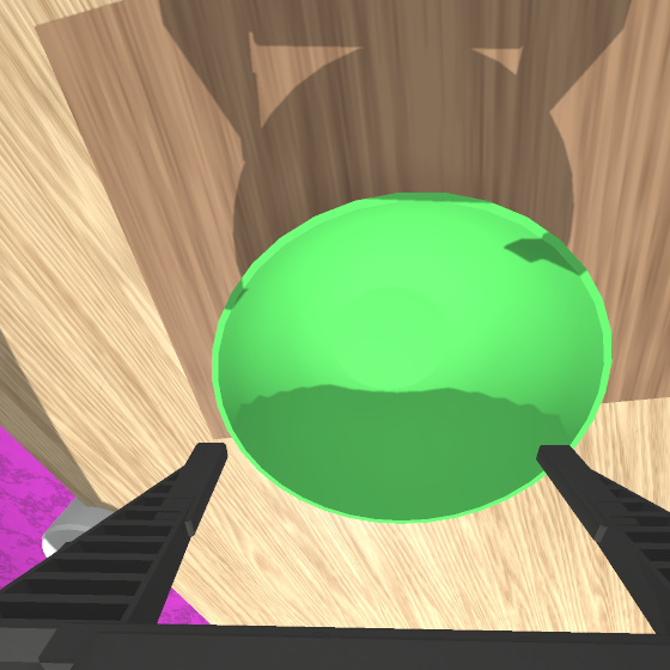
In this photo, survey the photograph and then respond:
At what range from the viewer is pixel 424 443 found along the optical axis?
0.218m

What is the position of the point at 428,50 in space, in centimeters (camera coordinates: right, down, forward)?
(4.2, -12.8, 14.8)

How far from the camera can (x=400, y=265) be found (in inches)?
7.24

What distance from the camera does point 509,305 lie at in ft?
0.575

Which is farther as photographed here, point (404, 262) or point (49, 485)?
point (49, 485)

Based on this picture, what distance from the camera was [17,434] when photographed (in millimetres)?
273

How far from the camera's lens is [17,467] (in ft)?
4.631

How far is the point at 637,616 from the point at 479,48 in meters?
0.506

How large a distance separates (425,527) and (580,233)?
0.839ft

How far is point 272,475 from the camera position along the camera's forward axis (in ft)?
0.604

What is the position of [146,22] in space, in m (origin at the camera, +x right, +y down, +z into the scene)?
(-0.086, -0.142, 0.150)

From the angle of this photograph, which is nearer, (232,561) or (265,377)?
(265,377)

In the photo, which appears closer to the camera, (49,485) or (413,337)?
(413,337)

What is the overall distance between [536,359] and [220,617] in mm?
448

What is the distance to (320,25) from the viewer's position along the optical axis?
5.78 inches

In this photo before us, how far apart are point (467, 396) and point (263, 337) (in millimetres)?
132

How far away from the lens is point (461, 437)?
209mm

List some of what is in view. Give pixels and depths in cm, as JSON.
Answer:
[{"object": "bowl", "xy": [410, 357], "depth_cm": 21.2}]
